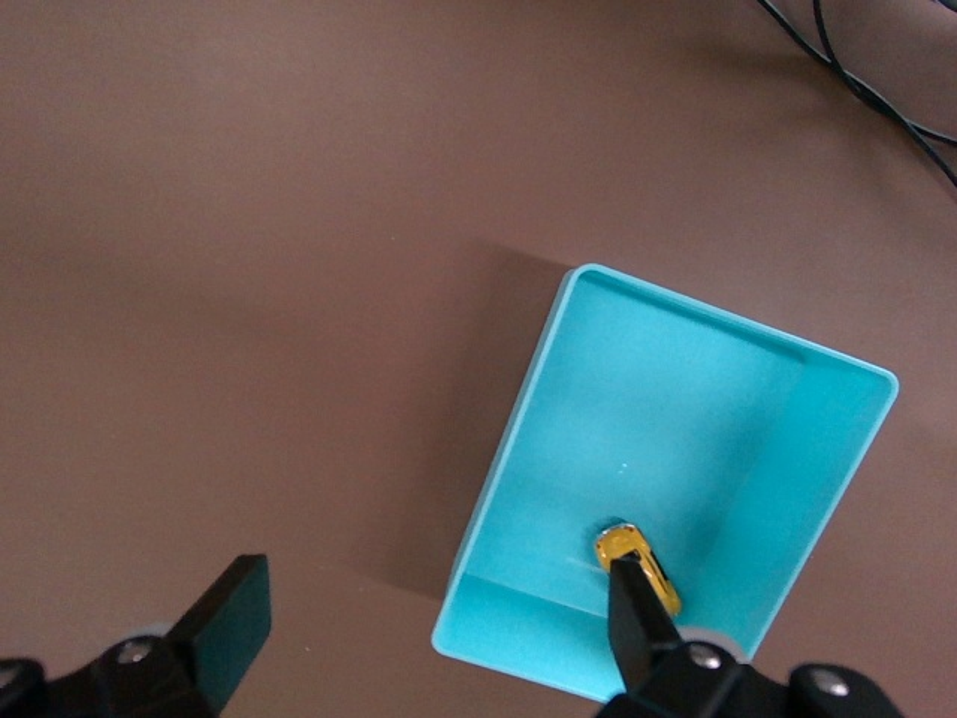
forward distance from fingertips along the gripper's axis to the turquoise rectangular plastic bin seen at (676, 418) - 0.340 metres
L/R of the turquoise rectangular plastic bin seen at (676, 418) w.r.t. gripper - Right
